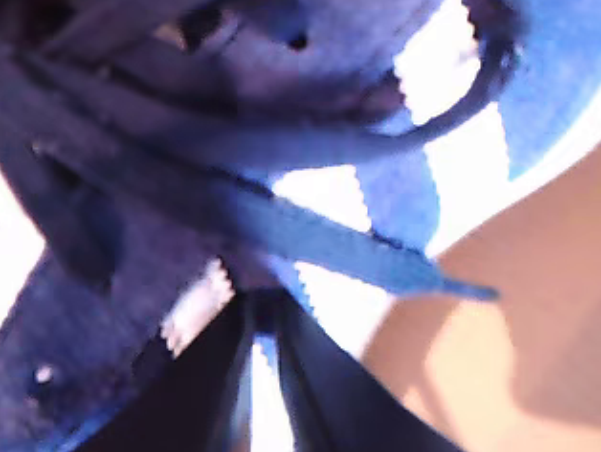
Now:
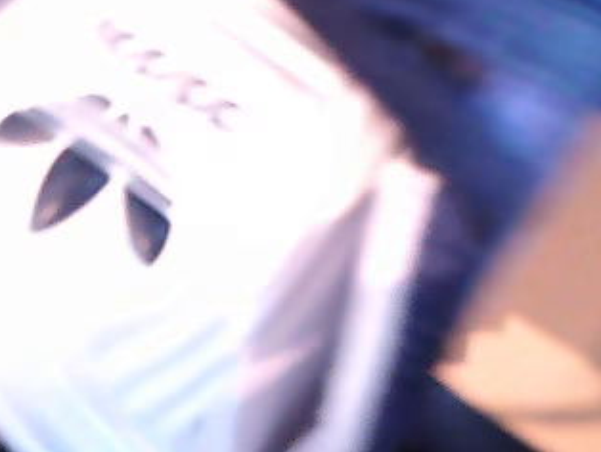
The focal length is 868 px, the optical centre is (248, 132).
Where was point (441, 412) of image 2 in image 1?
on the gripper
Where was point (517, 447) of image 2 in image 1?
on the gripper
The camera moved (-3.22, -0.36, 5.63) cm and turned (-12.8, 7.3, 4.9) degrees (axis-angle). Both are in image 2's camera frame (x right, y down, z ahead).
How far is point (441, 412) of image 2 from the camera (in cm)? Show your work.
Same point in image 1: it moves with the camera, so can't triangulate
Estimated depth: about 9.2 cm
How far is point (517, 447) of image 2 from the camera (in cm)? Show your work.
Same point in image 1: it moves with the camera, so can't triangulate
Estimated depth: about 8.7 cm
